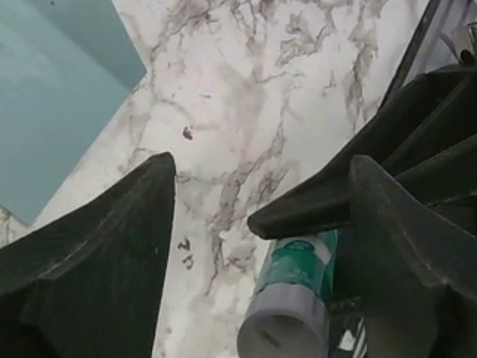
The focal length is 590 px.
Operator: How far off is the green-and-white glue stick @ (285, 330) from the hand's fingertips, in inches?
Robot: roughly 1.6 inches
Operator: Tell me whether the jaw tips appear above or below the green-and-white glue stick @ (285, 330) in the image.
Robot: above
